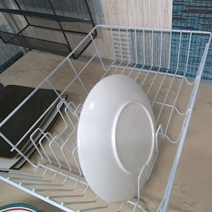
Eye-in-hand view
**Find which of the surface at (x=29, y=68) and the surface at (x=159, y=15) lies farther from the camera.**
The surface at (x=29, y=68)

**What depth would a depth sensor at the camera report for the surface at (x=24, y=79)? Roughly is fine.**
27 inches

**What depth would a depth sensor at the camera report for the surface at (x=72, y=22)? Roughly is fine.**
25 inches

